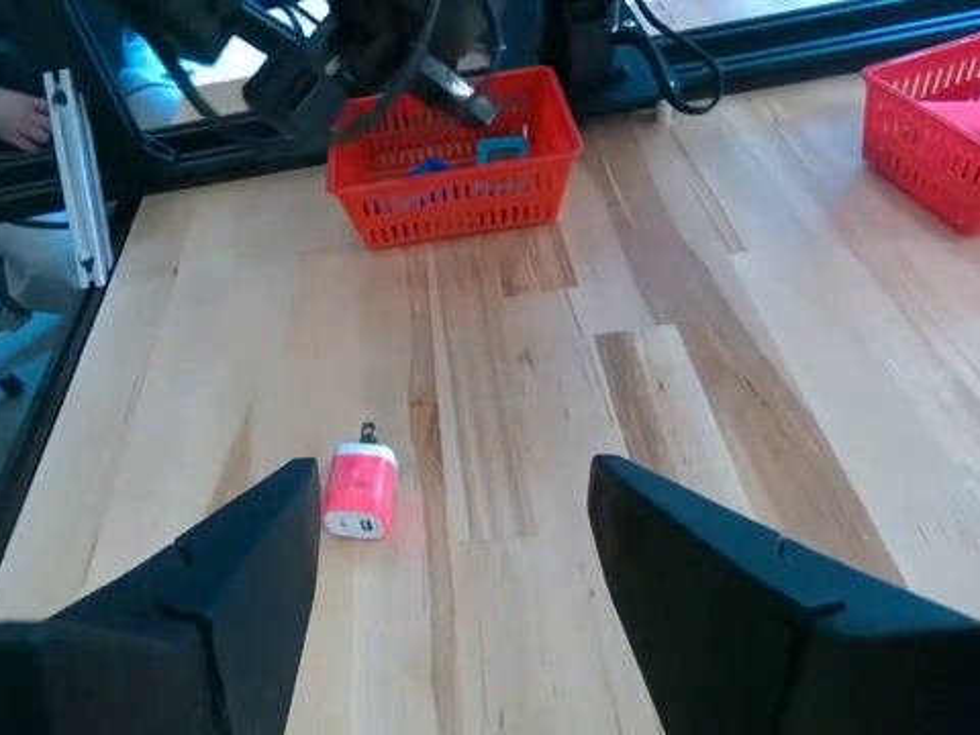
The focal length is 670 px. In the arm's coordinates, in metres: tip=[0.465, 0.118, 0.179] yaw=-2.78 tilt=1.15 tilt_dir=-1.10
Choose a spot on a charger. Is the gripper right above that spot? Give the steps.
Charger: pixel (360, 493)
Where the gripper would land: below the image
Gap right in the image ≈ -0.066 m
Gap up in the image ≈ 0.101 m
Image right, in the arm's axes = (cos(yaw), sin(yaw)) = (cos(-2.78), sin(-2.78)) = (-0.935, -0.354)
Image up, in the arm's axes = (-sin(yaw), cos(yaw)) = (0.354, -0.935)
Move = gap right · image right + gap up · image up = -0.066 · (-0.935, -0.354) + 0.101 · (0.354, -0.935) = (0.097, -0.071) m
Target = tip + move = (0.465, 0.118) + (0.097, -0.071) = (0.562, 0.047) m
Length of the move = √(0.097² + (-0.071)²) = 0.120 m
Lined up (within 0.02 m)? 0.120 ≥ 0.02, so no
